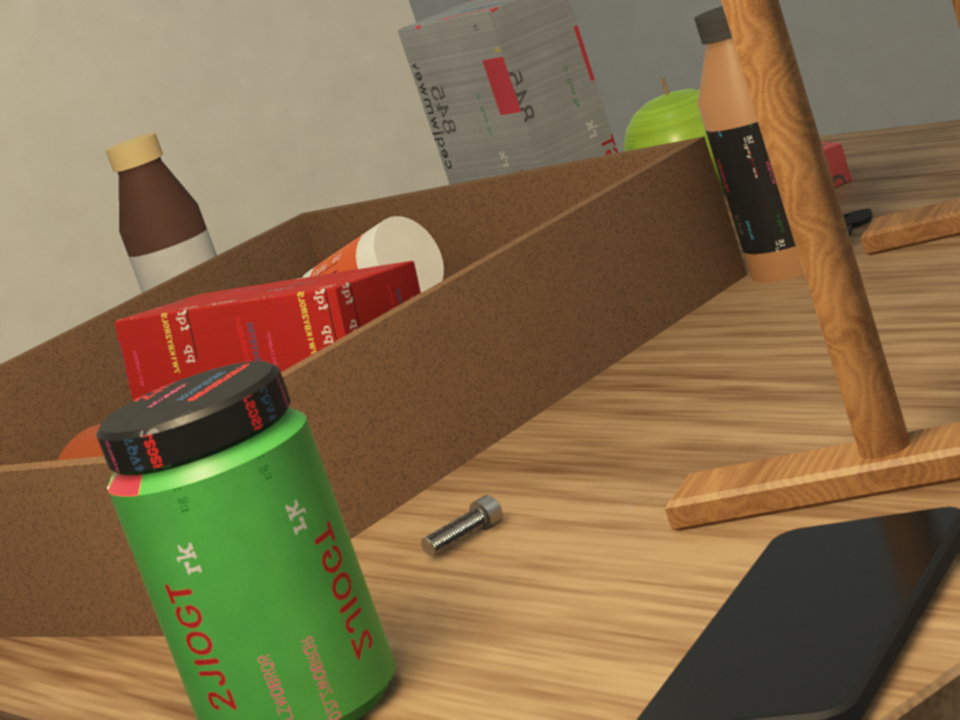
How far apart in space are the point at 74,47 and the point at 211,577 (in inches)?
37.62

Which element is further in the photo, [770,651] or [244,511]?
[244,511]

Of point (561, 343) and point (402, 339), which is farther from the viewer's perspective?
point (561, 343)

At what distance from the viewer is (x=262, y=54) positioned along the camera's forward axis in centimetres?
169.6

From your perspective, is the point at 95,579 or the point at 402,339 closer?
the point at 95,579

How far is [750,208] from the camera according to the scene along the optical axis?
44.16 inches

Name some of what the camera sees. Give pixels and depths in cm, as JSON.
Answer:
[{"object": "jar", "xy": [245, 549], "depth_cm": 71.8}, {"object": "bolt", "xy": [464, 524], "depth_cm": 88.6}]

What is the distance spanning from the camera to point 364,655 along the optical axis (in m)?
0.742

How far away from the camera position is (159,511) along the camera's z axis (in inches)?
28.23

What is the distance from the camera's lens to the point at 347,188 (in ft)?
5.705

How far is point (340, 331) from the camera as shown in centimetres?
98.9

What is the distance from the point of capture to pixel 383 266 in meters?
1.037

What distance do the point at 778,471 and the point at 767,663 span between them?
0.523ft

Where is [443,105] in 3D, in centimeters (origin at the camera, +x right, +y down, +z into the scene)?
(-2.2, -15.4, 137.4)

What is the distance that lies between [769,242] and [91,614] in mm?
394

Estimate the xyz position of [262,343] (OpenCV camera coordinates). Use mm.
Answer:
(-97, -7, 1013)

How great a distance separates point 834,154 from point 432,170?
1.801 feet

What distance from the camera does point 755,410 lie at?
0.931 m
